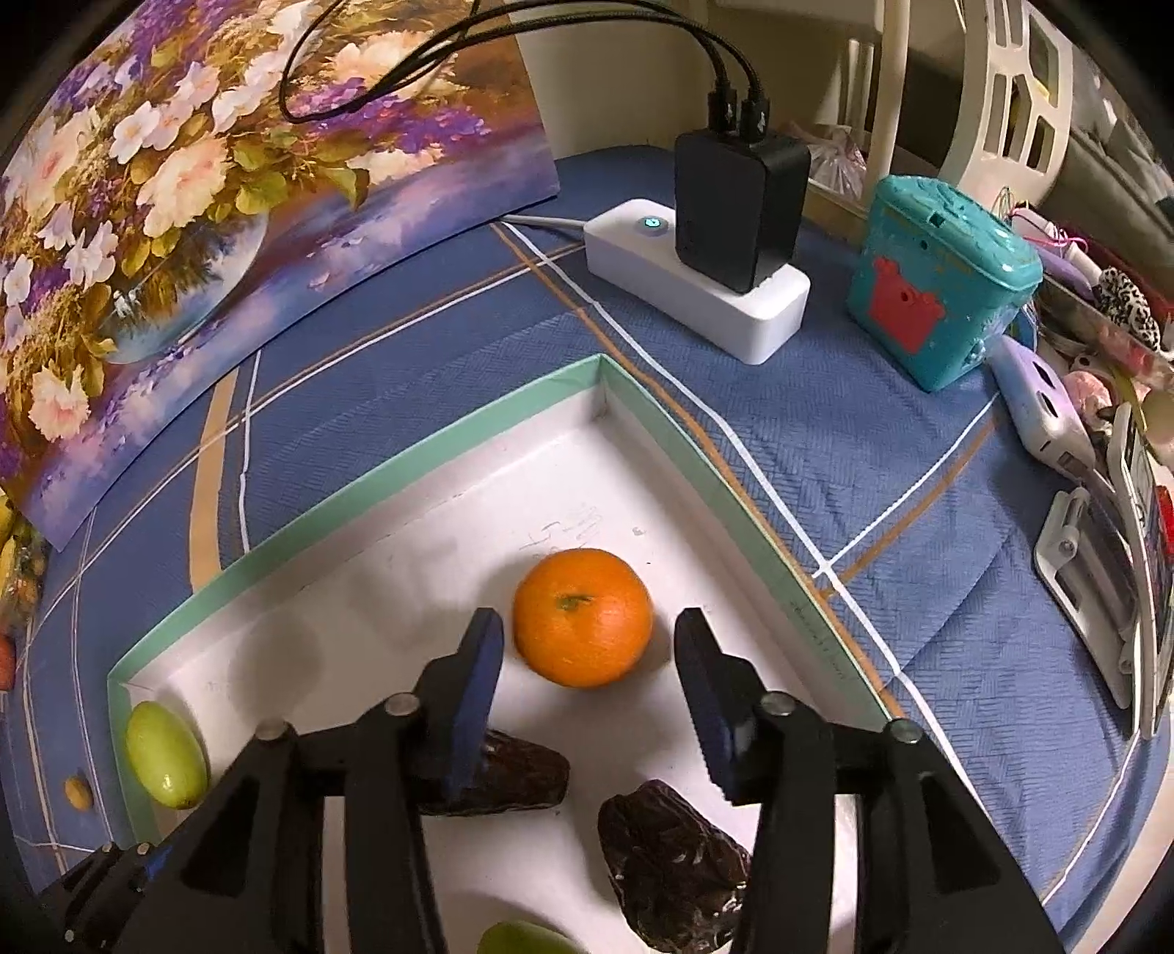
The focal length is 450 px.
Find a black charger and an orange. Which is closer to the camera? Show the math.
Black charger: pixel (739, 208), depth ≈ 13.2 cm
Orange: pixel (584, 617), depth ≈ 10.8 cm
Depths: 10.8 < 13.2
Closer to the camera: orange
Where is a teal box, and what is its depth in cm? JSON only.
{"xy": [940, 287], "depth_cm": 12.9}
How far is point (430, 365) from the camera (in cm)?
20.4
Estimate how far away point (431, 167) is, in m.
0.23
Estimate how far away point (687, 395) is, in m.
0.18
